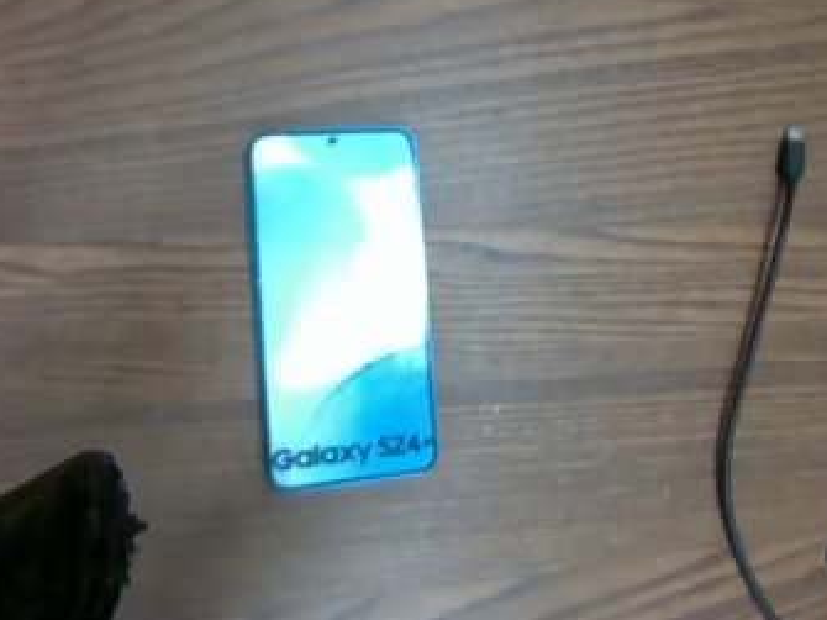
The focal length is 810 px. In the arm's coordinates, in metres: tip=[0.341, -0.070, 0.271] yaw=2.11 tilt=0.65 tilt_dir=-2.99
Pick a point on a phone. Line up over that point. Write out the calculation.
Phone: at (332, 179)
Where the gripper would land: (328, 368)
Gap right in the picture ≈ -0.003 m
Gap up in the picture ≈ 0.085 m
Picture right, in the arm's axes = (cos(yaw), sin(yaw)) = (cos(2.11), sin(2.11)) = (-0.513, 0.858)
Picture up, in the arm's axes = (-sin(yaw), cos(yaw)) = (-0.858, -0.513)
Move = gap right · picture right + gap up · picture up = -0.003 · (-0.513, 0.858) + 0.085 · (-0.858, -0.513) = (-0.071, -0.046) m
Target = tip + move = (0.341, -0.070) + (-0.071, -0.046) = (0.270, -0.116) m
Distance to move = √((-0.071)² + (-0.046)²) = 0.085 m
Lined up already (within 0.02 m)? 0.085 ≥ 0.02, so no
